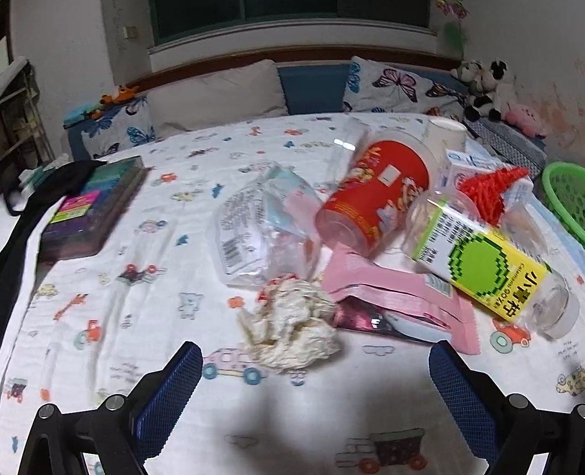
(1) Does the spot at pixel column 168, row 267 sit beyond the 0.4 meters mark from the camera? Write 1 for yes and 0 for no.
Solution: 0
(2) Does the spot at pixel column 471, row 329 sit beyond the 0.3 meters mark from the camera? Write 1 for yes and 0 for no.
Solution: 0
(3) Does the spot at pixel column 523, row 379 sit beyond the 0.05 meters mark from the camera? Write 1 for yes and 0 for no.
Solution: 1
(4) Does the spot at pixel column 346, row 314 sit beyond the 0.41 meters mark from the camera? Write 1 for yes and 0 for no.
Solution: 0
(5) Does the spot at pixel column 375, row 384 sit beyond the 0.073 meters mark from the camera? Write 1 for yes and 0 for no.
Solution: 1
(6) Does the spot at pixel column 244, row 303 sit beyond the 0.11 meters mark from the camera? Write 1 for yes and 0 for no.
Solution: 1
